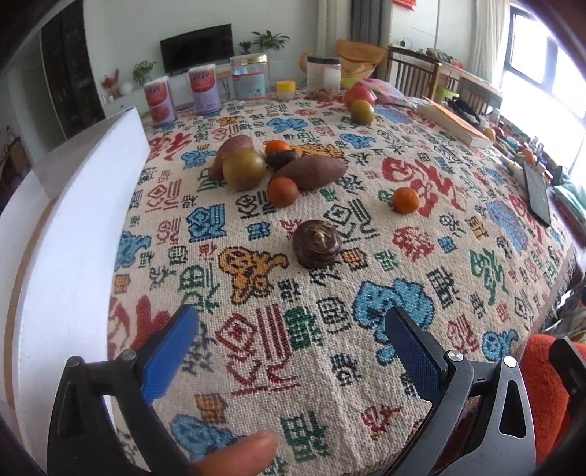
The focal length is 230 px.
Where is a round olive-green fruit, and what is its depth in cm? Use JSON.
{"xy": [243, 169], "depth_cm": 22.7}
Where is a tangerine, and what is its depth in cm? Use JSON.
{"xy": [405, 199], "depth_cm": 21.8}
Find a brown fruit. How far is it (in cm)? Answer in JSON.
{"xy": [234, 142], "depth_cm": 26.5}
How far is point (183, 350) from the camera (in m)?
0.087
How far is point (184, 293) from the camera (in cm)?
17.6
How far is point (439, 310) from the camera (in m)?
0.159
